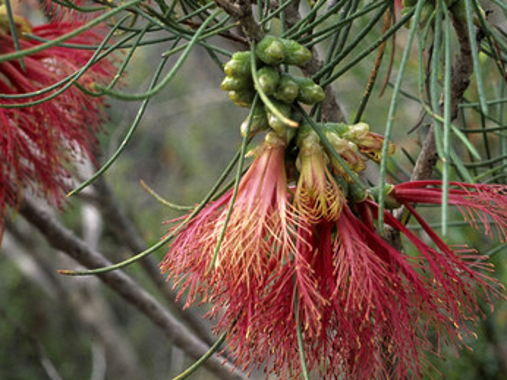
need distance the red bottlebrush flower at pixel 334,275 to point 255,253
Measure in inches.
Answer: 0.7in
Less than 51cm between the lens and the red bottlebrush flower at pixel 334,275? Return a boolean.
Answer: True
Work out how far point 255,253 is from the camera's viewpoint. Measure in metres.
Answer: 0.265m
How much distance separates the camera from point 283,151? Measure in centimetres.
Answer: 27.8cm
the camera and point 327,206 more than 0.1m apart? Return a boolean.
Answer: True
